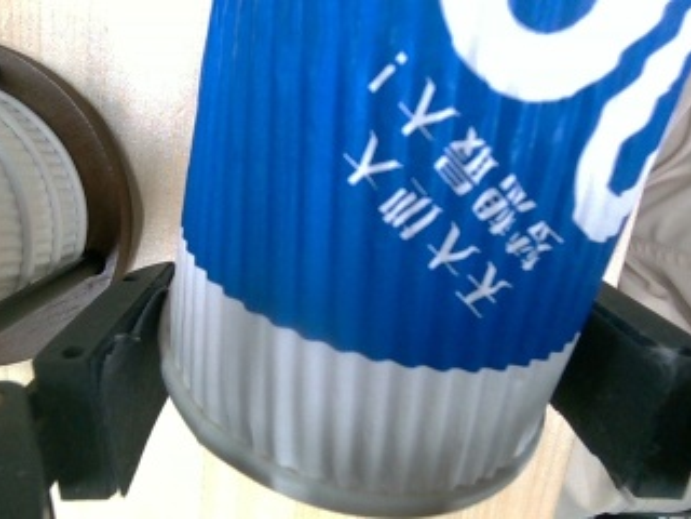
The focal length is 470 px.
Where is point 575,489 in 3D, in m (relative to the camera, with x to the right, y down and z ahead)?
(0.126, 0.127, 0.268)

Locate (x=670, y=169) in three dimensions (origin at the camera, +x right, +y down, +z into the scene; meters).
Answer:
(0.174, -0.048, 0.265)

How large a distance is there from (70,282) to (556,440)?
0.185 metres

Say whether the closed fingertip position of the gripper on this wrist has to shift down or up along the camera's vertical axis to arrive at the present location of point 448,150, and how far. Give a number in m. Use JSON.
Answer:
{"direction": "up", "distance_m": 0.017}

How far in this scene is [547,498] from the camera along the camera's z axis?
0.197m

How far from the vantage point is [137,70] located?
146 mm

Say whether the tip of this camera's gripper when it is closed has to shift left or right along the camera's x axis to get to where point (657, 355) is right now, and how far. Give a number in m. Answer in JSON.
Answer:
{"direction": "right", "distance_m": 0.038}

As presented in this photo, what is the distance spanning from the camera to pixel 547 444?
19.1 cm

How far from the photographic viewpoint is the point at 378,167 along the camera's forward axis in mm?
42

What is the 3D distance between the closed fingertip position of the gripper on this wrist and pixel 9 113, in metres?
0.103

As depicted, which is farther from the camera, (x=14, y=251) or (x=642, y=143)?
(x=14, y=251)

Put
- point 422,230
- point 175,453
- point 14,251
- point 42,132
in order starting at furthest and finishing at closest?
1. point 175,453
2. point 42,132
3. point 14,251
4. point 422,230

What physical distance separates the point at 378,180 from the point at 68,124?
13.2 cm

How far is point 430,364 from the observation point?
49 mm

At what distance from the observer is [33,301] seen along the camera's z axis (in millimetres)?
108

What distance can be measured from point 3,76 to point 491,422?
15.8 cm

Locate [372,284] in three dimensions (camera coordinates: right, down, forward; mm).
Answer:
(2, 2, 46)

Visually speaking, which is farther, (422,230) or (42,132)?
(42,132)

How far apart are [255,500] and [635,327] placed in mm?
162

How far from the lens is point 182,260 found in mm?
62

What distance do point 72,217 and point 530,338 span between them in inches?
5.13

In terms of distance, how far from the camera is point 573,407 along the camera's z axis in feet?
0.255

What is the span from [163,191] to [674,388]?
144 mm

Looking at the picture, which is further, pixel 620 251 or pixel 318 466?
pixel 620 251

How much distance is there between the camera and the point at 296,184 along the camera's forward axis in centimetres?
4.5

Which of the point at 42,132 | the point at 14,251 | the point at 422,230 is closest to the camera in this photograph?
the point at 422,230

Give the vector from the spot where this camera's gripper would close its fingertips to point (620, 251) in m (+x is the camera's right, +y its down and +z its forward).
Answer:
(0.098, -0.010, 0.061)
